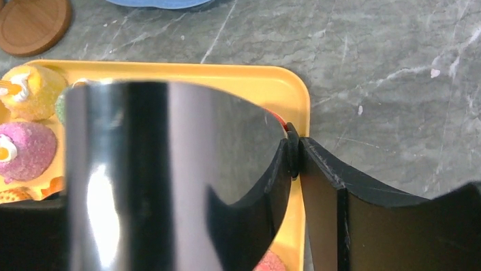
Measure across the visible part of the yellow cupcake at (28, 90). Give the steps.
Real size ≈ 5.3 cm
Edges: (16, 117), (39, 66)
Apparent size = √((39 − 16)² + (117 − 66)²) = 56 px
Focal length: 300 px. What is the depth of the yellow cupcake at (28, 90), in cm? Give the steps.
Depth = focal length × real size / apparent size = 300 × 5.3 / 56 = 28.4 cm
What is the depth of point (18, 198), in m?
0.260
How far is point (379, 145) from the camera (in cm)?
24.8
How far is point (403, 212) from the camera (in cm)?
4.7
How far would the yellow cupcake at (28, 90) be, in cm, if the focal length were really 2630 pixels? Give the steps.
Depth = focal length × real size / apparent size = 2630 × 5.3 / 56 = 248.9 cm
